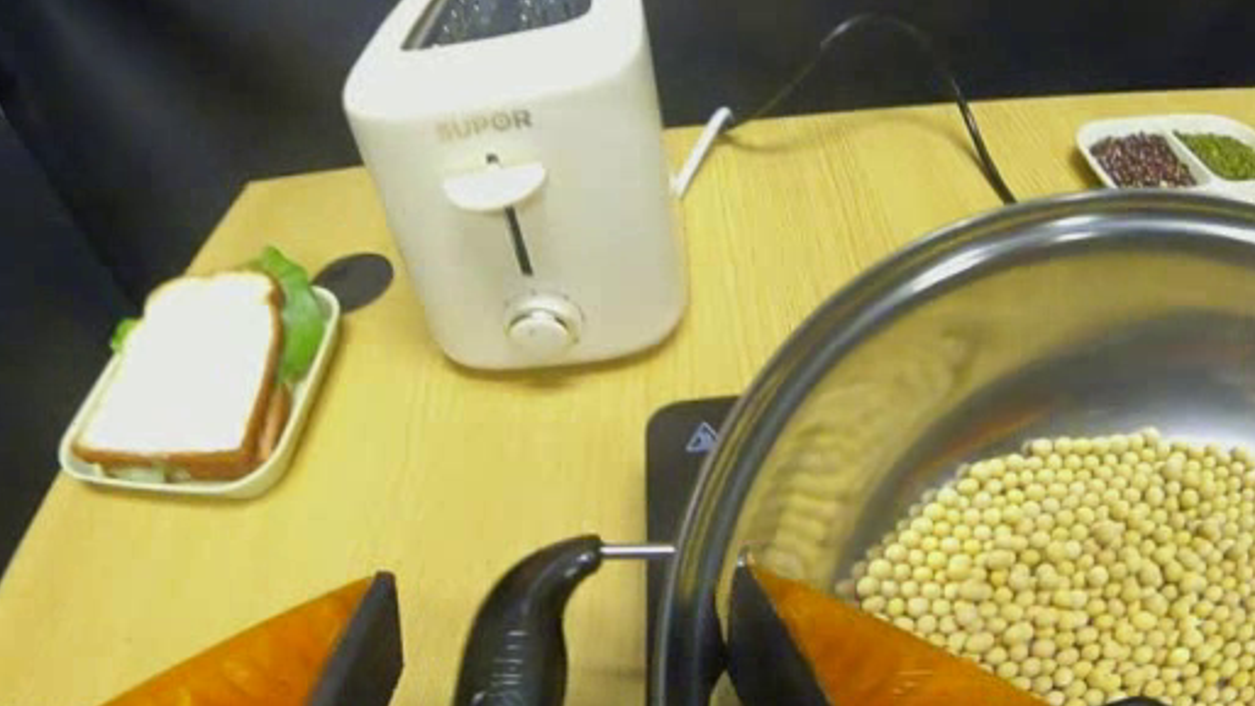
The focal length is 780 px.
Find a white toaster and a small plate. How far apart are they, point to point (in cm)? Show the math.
White toaster: at (499, 91), depth ≈ 26.8 cm
Small plate: at (76, 470), depth ≈ 29.8 cm
Gap across the image ≈ 27.1 cm
Depth gap = 29.8 − 26.8 = 3.0 cm
Total distance = √(gap across the image² + depth gap²) = √(27.1² + 3.0²) = 27.3 cm
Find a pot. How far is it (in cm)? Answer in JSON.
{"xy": [1097, 311], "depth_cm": 19.9}
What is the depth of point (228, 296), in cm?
35.6
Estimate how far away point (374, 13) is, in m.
0.538
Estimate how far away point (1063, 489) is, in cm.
19.3
